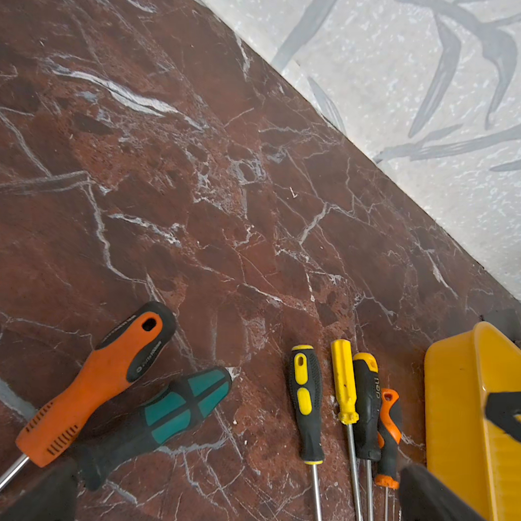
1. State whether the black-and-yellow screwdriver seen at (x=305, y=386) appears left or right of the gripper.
Right.
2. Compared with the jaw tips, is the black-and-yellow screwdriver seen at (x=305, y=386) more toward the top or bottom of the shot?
Top.
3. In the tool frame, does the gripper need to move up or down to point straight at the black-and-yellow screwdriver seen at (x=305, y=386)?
Down.
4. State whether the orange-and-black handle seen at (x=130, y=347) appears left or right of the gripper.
Left.
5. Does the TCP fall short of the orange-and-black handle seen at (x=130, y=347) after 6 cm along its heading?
Yes.
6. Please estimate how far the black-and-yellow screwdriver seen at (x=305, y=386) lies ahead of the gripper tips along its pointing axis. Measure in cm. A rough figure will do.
14 cm.
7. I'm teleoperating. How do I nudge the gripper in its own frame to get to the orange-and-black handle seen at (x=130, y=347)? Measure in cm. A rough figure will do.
Left 6 cm, down 2 cm, forward 9 cm.
